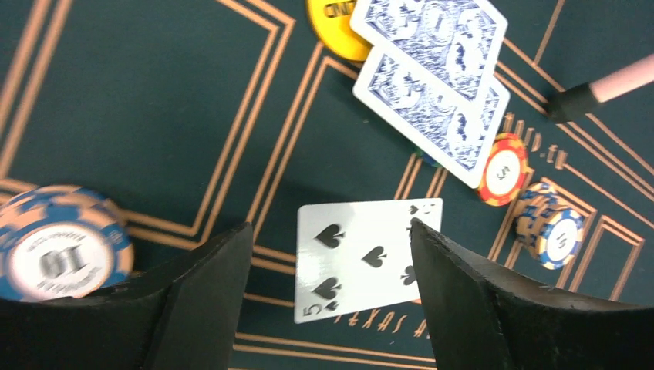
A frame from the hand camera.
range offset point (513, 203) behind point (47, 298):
11.3 cm
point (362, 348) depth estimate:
19.5 cm
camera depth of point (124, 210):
13.0 cm
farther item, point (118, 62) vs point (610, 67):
point (610, 67)
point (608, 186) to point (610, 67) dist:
9.3 cm
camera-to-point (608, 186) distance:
26.6 cm
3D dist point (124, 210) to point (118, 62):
5.5 cm
